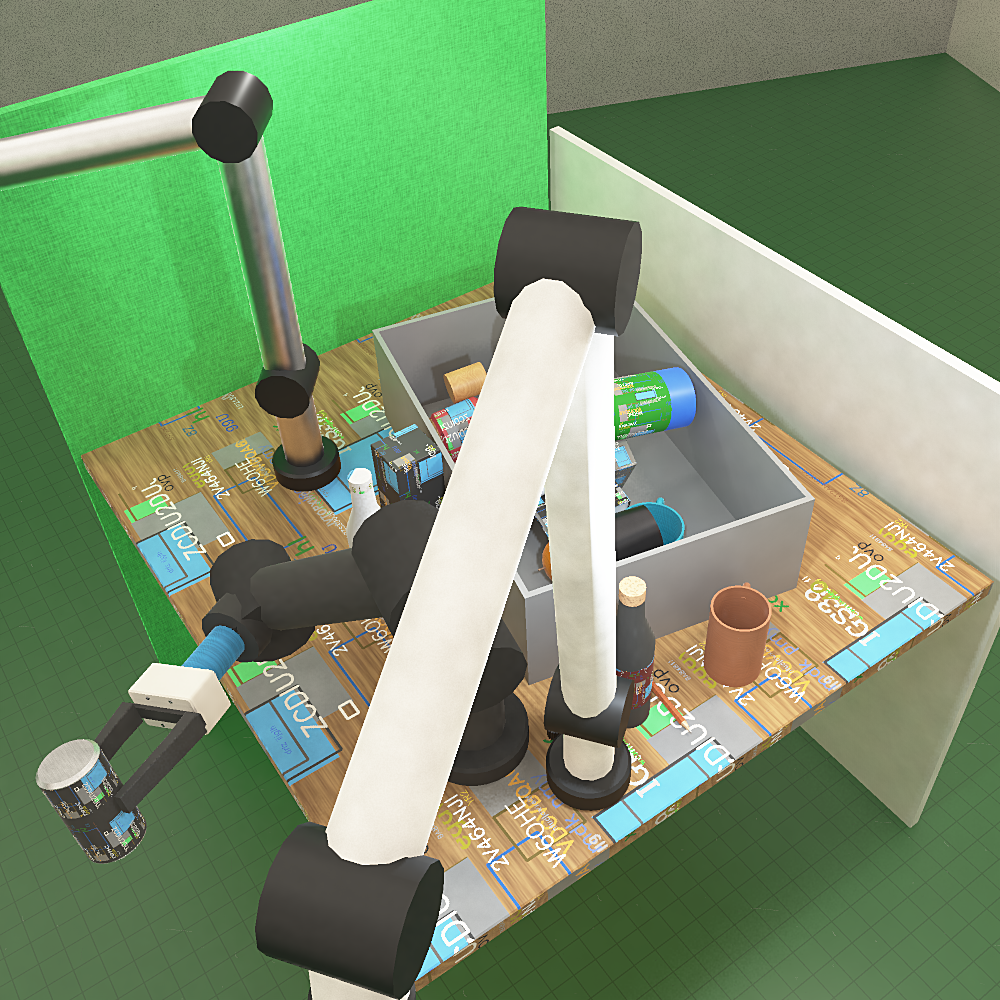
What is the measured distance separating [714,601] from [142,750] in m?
1.32

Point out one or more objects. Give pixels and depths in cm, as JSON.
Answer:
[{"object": "cylinder", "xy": [465, 382], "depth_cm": 168.4}, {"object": "bottle", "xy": [635, 647], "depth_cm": 126.6}]

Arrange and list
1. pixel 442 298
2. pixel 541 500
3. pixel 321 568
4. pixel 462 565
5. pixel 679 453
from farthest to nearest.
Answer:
pixel 442 298 > pixel 679 453 > pixel 541 500 > pixel 321 568 > pixel 462 565

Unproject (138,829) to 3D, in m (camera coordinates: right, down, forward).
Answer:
(-0.376, 0.343, 1.152)

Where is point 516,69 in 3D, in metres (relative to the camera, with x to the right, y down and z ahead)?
(0.028, -0.722, 1.856)

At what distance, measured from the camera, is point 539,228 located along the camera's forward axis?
0.73 m

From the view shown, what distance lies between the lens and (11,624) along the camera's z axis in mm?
2435

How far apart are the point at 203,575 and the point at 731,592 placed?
743mm

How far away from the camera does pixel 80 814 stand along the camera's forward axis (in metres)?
1.10

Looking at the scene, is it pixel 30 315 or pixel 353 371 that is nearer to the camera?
pixel 30 315

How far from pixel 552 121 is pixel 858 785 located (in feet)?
9.27

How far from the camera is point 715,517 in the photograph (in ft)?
5.31

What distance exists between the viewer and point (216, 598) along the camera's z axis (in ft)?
4.47

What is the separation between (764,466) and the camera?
1484 millimetres

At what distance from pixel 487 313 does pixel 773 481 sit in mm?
554

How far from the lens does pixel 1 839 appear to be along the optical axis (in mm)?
2057

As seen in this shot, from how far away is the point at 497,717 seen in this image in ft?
4.26

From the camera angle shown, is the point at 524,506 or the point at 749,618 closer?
the point at 524,506
